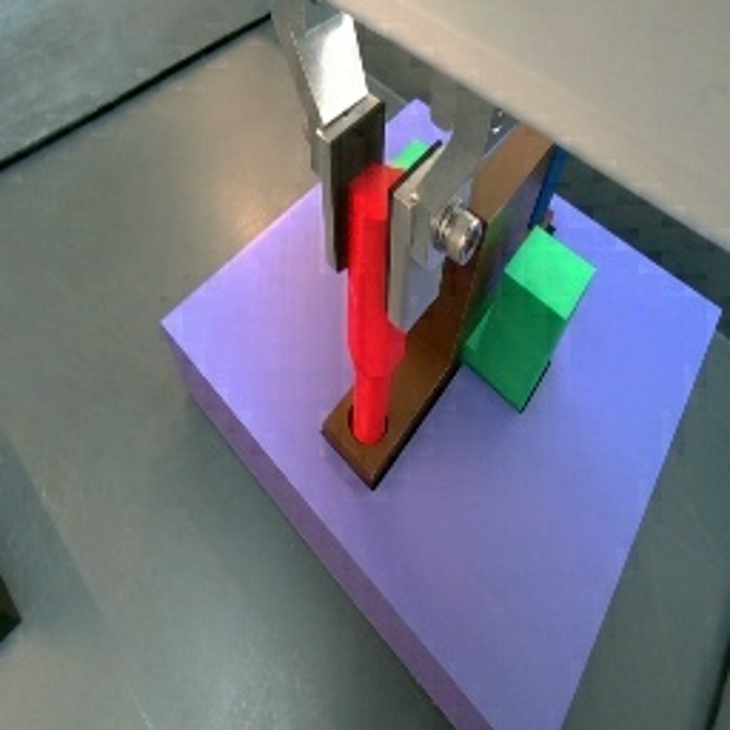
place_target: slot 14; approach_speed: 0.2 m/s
Distance of pixel (55, 657) from camera < 10 cm? -> no
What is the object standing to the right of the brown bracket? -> A green block
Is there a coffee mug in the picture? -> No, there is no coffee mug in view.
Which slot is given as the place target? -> Slot 14
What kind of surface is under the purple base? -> A smooth grey surface
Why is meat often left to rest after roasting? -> Resting helps the meat keep its juices when it is cut.
Who's farther from the camera here, pixel (132, 218) or the board @ (286, 429)? -> pixel (132, 218)
